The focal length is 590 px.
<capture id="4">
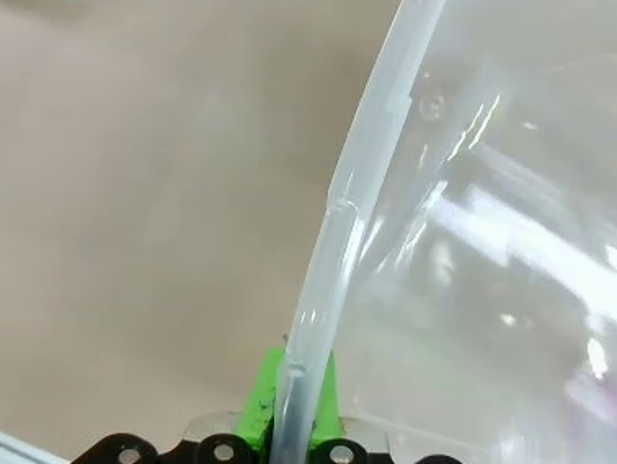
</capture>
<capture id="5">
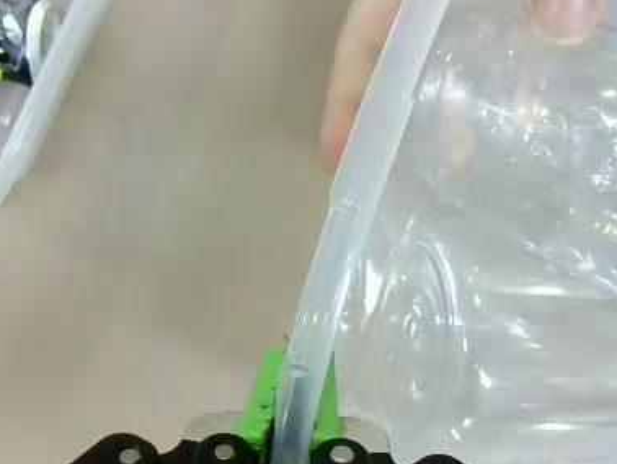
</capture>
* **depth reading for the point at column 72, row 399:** 0.344 metres
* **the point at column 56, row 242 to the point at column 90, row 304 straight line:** 0.043 metres
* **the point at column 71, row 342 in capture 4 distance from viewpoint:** 0.340 metres
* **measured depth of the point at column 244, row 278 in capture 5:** 0.353 metres
